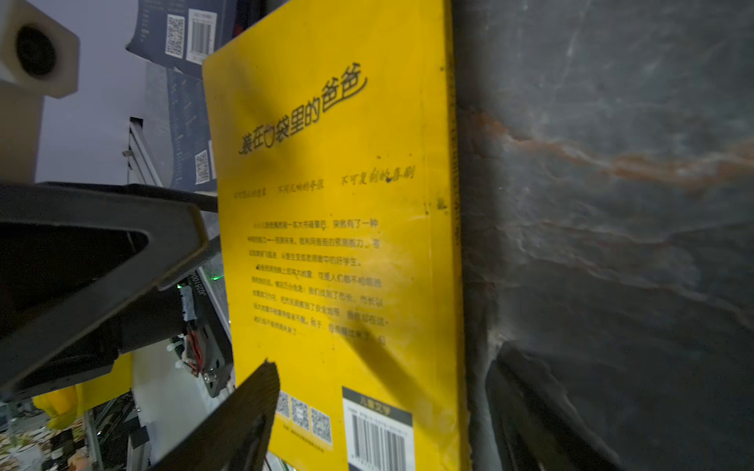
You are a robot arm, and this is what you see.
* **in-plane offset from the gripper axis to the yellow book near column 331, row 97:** left: 18 mm, up: 83 mm
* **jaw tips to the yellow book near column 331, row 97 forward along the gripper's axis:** 56 mm
